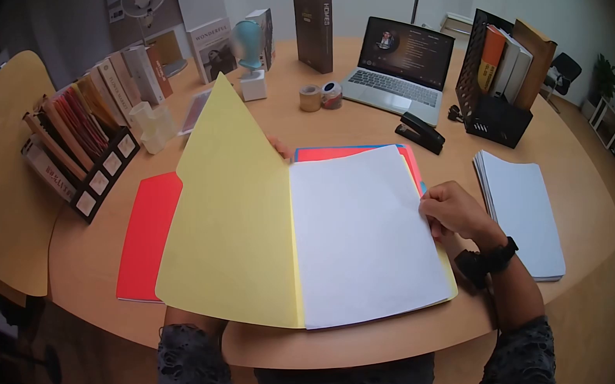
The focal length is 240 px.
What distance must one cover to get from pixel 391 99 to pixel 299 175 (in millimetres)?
1249

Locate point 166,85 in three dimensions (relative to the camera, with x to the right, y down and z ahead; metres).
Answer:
(-0.532, -0.399, 0.722)

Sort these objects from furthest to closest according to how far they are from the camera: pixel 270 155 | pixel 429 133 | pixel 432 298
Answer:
pixel 429 133, pixel 270 155, pixel 432 298

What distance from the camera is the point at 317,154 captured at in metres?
0.462

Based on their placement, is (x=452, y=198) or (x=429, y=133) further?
(x=429, y=133)

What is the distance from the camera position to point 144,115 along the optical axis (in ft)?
1.637

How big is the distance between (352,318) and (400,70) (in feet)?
2.434

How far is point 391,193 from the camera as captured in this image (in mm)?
390

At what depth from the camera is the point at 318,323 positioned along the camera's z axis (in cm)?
28.0

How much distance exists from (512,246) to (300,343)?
34.0 cm

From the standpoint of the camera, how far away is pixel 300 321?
28.5cm

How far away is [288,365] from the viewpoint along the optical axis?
291mm

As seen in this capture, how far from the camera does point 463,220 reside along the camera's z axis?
282 mm

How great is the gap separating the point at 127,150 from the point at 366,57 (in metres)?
0.815

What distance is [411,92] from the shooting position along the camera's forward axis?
2.072 feet

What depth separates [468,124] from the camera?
517mm

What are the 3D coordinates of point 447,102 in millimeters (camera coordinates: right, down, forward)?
(432, -280, 615)

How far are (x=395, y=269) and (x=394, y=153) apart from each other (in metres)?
0.223

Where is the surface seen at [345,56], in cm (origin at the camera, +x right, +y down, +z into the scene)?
(12.9, -46.8, 72.6)

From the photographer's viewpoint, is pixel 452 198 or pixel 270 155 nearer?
pixel 452 198

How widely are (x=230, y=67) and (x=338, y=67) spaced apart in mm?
404

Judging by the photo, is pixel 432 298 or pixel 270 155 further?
pixel 270 155

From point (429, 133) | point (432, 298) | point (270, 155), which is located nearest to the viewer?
point (432, 298)
